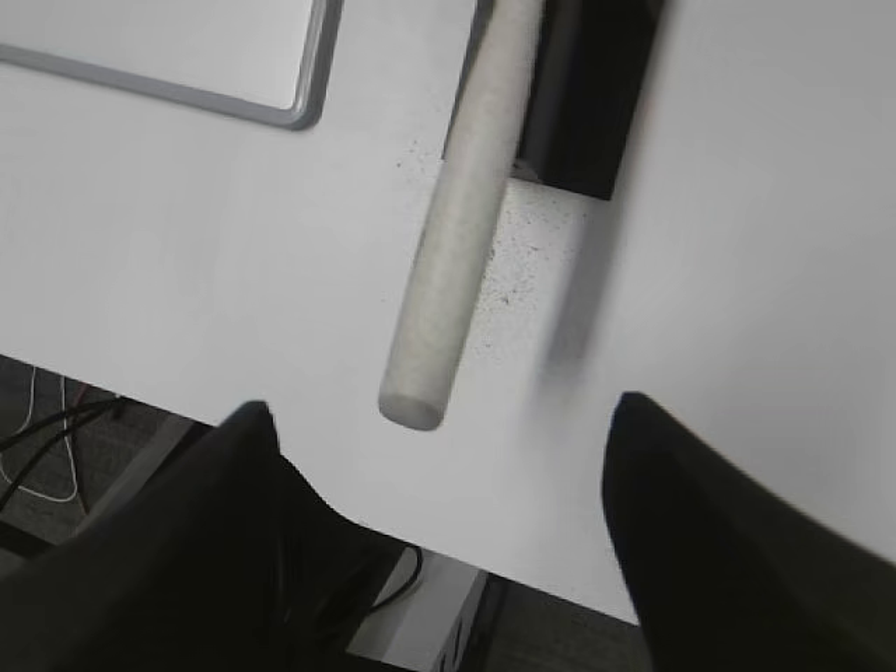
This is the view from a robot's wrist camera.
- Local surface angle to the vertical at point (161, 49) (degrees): 89
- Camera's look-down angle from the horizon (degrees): 75
